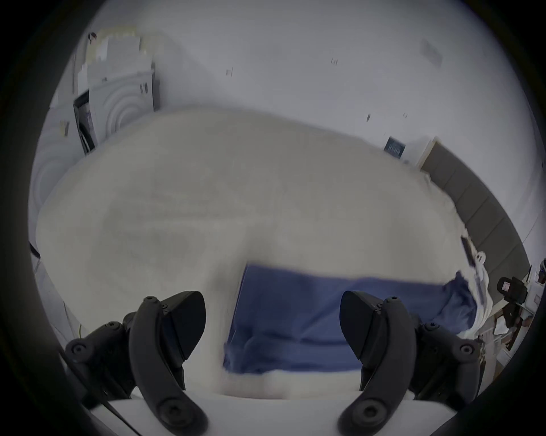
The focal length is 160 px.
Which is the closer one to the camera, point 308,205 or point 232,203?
point 232,203

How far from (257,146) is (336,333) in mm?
514

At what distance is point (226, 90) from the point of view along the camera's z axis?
84.2 centimetres

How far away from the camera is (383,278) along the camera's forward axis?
25.1 centimetres

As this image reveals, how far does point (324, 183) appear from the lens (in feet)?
1.337

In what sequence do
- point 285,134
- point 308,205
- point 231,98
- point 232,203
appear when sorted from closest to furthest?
point 232,203, point 308,205, point 285,134, point 231,98

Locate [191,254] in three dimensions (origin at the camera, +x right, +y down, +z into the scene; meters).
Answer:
(-0.125, 0.055, 0.222)

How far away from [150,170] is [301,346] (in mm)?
489

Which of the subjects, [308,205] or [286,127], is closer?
[308,205]

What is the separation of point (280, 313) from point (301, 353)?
0.064m

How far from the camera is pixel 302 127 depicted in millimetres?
766

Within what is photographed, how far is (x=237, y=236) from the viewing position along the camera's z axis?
258mm

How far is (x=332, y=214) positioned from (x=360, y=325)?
0.946ft

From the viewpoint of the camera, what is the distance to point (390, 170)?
2.097ft

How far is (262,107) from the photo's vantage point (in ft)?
2.988

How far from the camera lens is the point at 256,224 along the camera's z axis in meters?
0.282

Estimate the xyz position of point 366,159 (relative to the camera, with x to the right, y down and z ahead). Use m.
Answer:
(0.436, -0.279, 0.641)

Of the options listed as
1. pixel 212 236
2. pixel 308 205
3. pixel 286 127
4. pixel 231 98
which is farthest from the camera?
pixel 231 98

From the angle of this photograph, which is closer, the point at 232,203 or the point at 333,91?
the point at 232,203

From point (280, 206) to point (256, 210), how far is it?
0.167 feet

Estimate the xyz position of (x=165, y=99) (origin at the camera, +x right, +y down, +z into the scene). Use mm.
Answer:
(-871, -962, 869)

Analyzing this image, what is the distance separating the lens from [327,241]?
0.938ft

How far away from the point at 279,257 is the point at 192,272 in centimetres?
13.3
